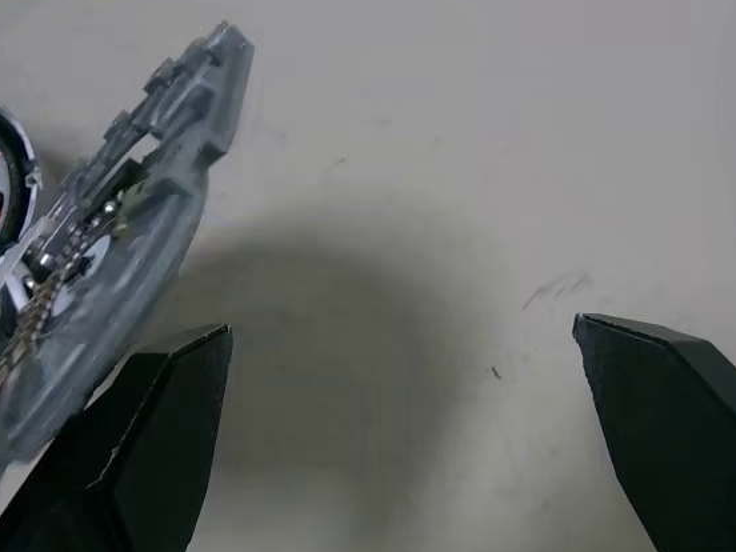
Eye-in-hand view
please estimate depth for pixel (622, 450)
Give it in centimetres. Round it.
9 centimetres
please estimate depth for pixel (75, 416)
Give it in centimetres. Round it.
6 centimetres
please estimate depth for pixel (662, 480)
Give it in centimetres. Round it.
8 centimetres
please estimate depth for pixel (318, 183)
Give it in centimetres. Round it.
19 centimetres
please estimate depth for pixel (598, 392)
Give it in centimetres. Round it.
10 centimetres
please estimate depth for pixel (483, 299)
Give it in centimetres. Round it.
18 centimetres
